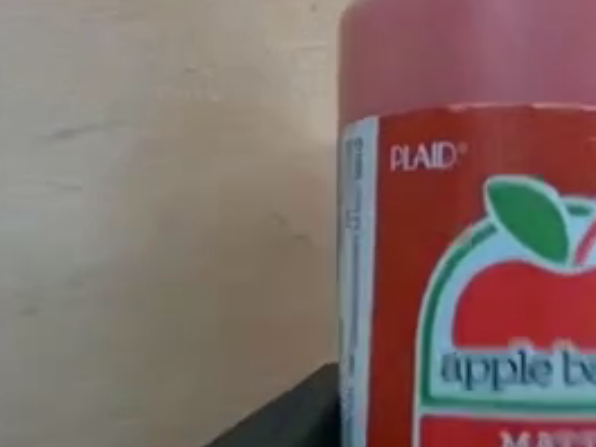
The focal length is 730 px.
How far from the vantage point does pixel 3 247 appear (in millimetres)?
106

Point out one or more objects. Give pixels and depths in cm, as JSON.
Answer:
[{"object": "red squeeze bottle", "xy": [529, 301], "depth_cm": 7.0}]

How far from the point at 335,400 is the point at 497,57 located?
1.82 inches

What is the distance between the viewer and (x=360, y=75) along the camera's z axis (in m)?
0.08

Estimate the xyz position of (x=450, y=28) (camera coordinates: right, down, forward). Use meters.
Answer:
(0.016, -0.020, 0.075)

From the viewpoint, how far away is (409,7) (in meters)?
0.08

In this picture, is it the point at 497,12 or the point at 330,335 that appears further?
the point at 330,335

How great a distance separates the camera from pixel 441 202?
0.07m

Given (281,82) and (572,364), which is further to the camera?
(281,82)

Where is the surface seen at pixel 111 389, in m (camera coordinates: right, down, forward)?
(-0.026, 0.024, 0.109)

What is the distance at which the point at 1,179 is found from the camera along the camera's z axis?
0.352ft

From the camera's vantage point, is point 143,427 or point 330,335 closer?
point 143,427

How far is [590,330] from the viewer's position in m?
0.07

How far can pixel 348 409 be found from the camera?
0.09 meters

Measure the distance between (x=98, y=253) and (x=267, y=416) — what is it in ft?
0.13

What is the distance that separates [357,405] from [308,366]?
0.149 feet

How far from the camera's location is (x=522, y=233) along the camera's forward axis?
0.07m

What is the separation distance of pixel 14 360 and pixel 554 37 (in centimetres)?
7.9
